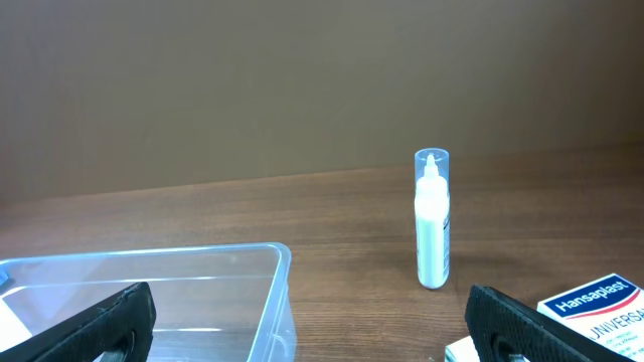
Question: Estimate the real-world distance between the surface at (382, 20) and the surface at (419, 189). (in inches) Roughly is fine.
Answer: 13 inches

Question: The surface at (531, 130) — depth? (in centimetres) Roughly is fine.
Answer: 56 centimetres

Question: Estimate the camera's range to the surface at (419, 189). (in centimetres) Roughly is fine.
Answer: 31 centimetres

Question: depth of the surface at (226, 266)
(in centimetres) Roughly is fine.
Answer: 29 centimetres

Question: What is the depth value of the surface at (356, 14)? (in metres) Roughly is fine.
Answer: 0.51 metres

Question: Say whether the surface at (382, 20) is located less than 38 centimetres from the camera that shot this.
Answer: no

